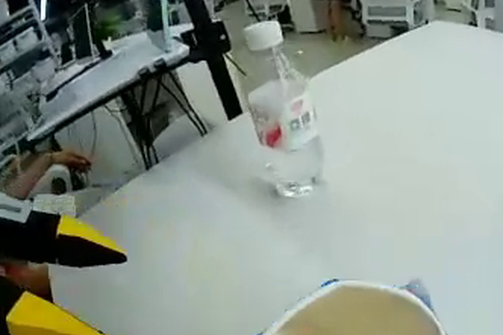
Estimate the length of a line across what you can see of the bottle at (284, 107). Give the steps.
Real size ≈ 5.4 cm
Edge pixels: (252, 115), (311, 102)
Apparent size = √((311 − 252)² + (115 − 102)²) = 60 px
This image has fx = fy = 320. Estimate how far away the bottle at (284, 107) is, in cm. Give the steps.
Distance = focal length × real size ÷ apparent size = 320 × 5.4 ÷ 60 = 28.8 cm
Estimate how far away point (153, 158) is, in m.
0.751
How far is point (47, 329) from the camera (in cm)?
11.5
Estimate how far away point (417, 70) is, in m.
0.500
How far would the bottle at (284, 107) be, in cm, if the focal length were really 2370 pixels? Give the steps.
Distance = focal length × real size ÷ apparent size = 2370 × 5.4 ÷ 60 = 213.3 cm
